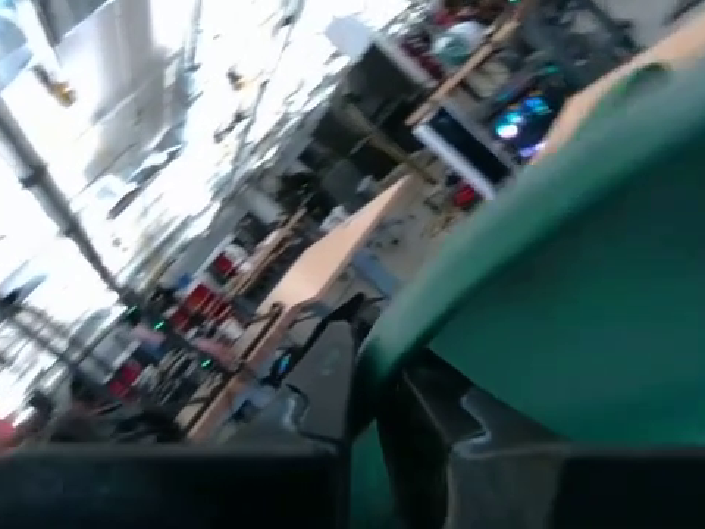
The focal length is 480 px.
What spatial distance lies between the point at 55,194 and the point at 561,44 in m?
3.445

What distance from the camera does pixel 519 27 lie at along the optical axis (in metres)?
2.875

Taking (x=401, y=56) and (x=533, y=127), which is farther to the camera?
(x=401, y=56)

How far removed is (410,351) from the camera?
0.086 metres

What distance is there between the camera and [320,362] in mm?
82

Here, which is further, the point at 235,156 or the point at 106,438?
the point at 235,156

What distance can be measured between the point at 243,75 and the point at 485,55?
113.60 inches

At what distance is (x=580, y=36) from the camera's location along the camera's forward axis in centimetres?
315.4

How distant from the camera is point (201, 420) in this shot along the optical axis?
6.333 feet

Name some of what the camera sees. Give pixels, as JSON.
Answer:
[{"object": "plate", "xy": [614, 250]}]

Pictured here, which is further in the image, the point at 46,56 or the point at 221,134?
the point at 221,134

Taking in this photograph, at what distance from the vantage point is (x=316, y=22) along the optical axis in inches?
193.84

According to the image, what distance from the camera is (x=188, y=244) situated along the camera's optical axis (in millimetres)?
5027

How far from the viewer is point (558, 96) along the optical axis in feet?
9.389

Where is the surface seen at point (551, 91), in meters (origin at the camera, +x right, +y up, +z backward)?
(1.158, 1.010, -2.851)

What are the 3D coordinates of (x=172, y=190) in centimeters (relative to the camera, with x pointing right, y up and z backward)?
(-192.9, 79.4, -496.3)

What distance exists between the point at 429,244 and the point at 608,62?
1.765 meters

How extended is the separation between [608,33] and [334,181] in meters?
2.798
